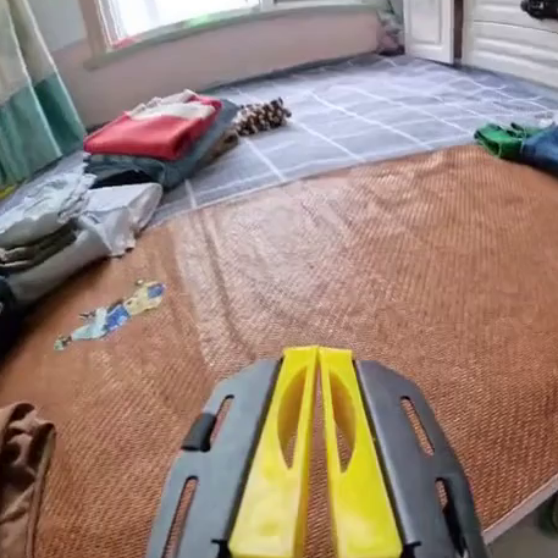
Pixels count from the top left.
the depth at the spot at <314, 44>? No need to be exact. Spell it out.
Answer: three hundred ten centimetres
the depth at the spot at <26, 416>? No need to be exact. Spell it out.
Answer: fifty-one centimetres
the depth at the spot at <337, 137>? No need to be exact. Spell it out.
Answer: one hundred forty-nine centimetres
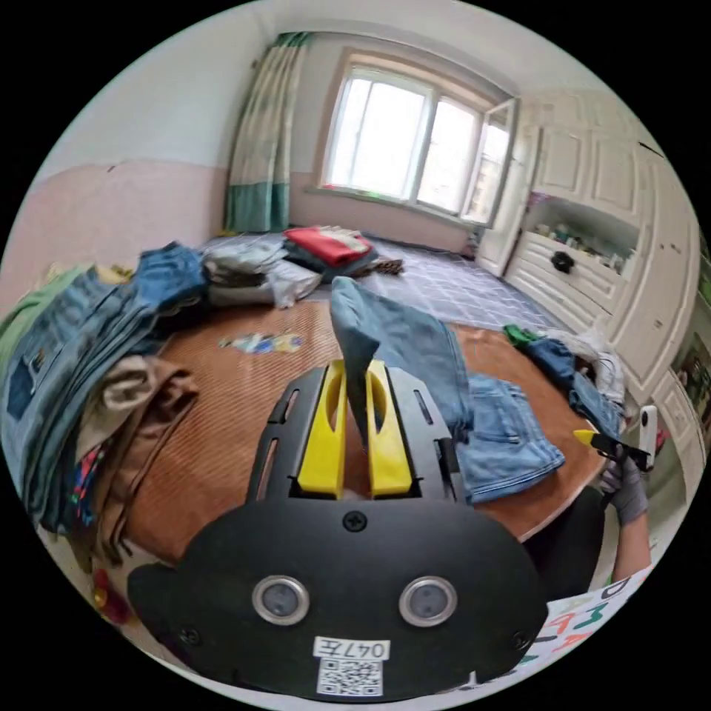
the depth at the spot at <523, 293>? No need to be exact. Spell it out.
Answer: two hundred seventeen centimetres
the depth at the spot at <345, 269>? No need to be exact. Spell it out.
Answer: one hundred twenty-three centimetres
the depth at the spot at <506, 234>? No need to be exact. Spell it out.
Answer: two hundred twenty centimetres
